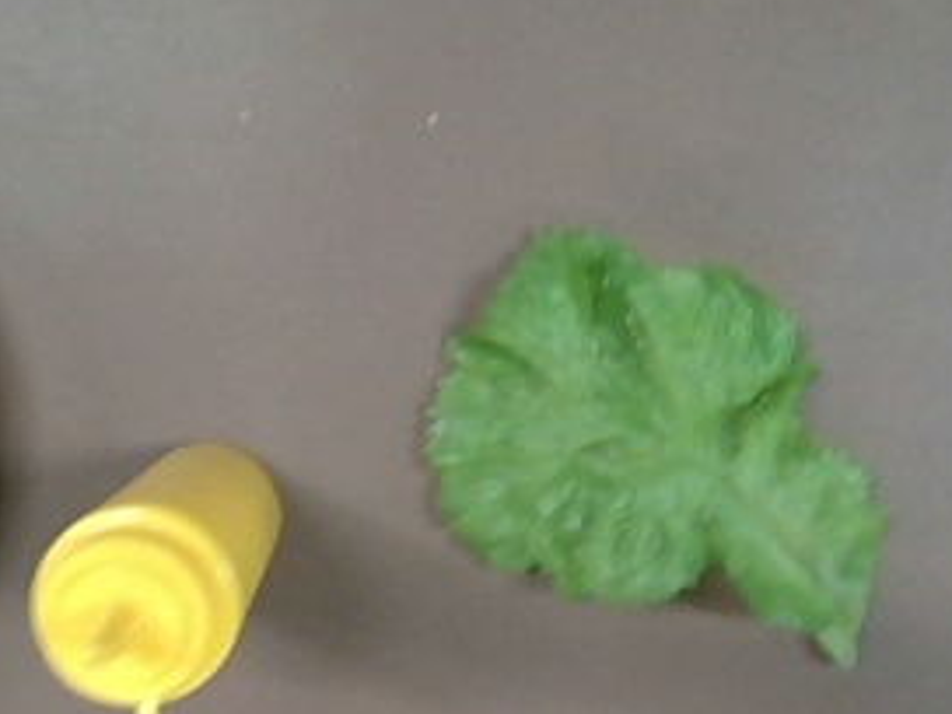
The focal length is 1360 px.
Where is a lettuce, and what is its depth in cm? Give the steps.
Position in the image: (656, 439)
Edge pixels: (438, 379), (873, 488)
Span in pixels = sqrt((873 - 438)^2 + (488 - 379)^2) = 448 px
Physical span: about 14.5 cm
Distance = focal length * physical span / span in pixels = 1360 * 14.5 / 448 = 44.0 cm
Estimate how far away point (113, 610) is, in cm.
29.8
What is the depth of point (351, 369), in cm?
44.0
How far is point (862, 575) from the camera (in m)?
0.444
